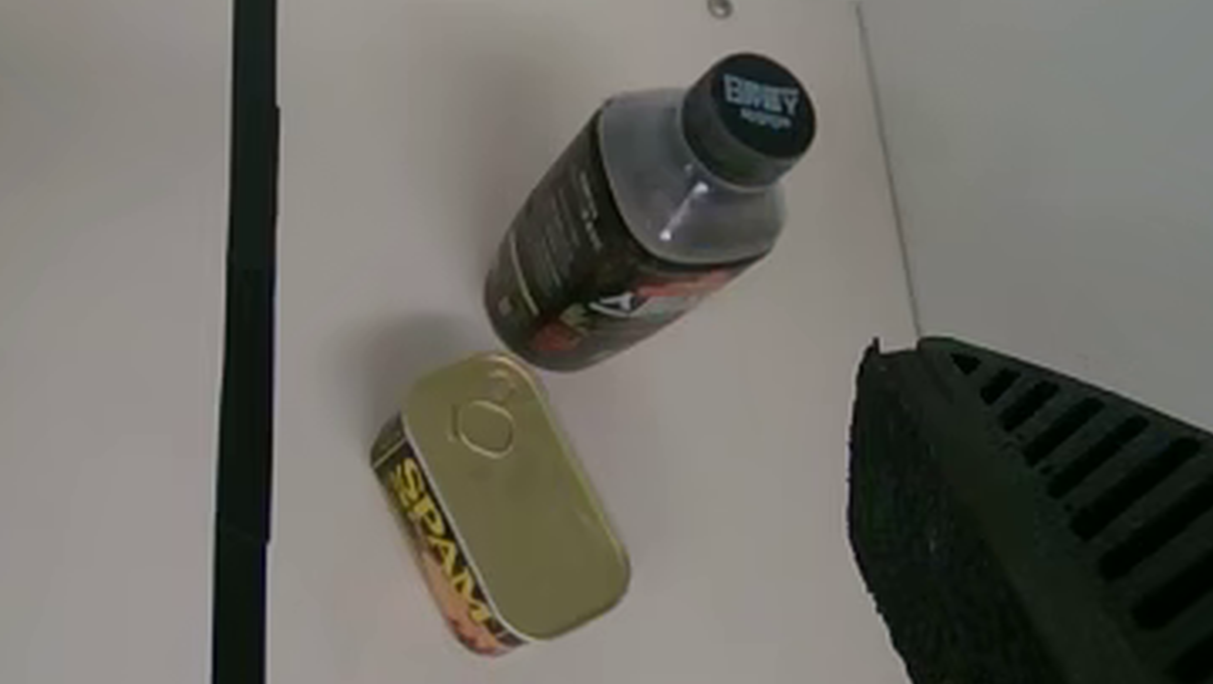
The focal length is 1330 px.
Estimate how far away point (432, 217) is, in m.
0.55
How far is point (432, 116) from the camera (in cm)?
56.6
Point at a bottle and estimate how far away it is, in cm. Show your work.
Location: (655, 210)
Endpoints: (589, 123), (709, 294)
Apparent size = sqrt((709 - 589)^2 + (294 - 123)^2) = 209 px
Physical size: about 7.1 cm
Depth = focal length * physical size / apparent size = 1330 * 7.1 / 209 = 45.2 cm
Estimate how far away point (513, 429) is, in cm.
46.8
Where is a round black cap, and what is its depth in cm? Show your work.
Location: (746, 112)
Endpoints: (709, 75), (789, 166)
Apparent size = sqrt((789 - 709)^2 + (166 - 75)^2) = 121 px
Physical size: about 3.7 cm
Depth = focal length * physical size / apparent size = 1330 * 3.7 / 121 = 40.7 cm
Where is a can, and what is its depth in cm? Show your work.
Location: (490, 496)
Endpoints: (431, 377), (559, 633)
Apparent size = sqrt((559 - 431)^2 + (633 - 377)^2) = 286 px
Physical size: about 9.7 cm
Depth = focal length * physical size / apparent size = 1330 * 9.7 / 286 = 45.1 cm
